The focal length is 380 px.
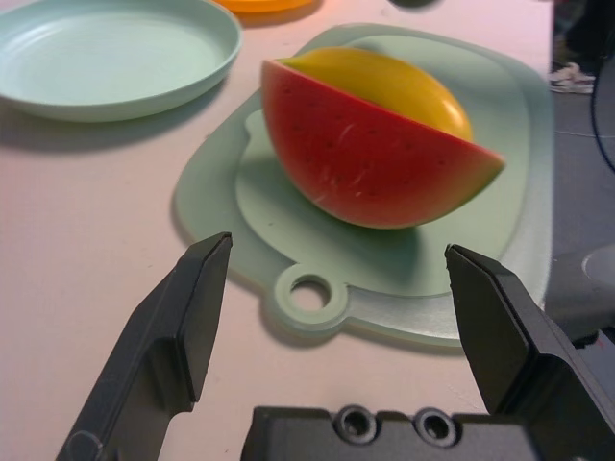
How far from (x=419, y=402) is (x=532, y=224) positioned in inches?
4.61

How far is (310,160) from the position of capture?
0.604ft

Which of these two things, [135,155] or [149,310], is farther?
[135,155]

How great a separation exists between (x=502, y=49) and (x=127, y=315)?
1.223 ft

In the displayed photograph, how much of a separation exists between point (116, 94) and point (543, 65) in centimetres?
34.4

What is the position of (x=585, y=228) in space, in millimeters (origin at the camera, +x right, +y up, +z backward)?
(894, 15, -1211)

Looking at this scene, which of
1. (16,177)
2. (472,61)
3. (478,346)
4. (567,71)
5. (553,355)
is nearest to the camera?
(553,355)

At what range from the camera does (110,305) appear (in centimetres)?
16.2

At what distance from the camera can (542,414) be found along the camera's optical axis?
0.262ft

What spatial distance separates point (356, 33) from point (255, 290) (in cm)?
29.1

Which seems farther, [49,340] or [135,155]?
[135,155]

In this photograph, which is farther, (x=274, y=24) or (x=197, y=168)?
(x=274, y=24)

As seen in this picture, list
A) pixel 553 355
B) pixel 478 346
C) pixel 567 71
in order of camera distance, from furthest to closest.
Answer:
1. pixel 567 71
2. pixel 478 346
3. pixel 553 355

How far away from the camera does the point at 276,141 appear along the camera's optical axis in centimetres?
19.4

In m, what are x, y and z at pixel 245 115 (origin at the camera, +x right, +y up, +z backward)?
(-0.041, 0.077, -0.248)

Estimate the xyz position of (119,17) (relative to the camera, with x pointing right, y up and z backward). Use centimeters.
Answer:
(-15.6, 17.8, -31.1)

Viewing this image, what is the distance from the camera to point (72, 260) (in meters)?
0.176

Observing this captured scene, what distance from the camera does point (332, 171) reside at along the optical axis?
7.01 inches

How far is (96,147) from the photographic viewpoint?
0.748 feet

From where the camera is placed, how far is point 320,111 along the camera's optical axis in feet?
0.571

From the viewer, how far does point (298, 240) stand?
18.4 centimetres

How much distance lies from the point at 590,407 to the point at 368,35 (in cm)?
35.9

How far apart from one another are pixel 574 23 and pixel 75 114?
7.173 feet
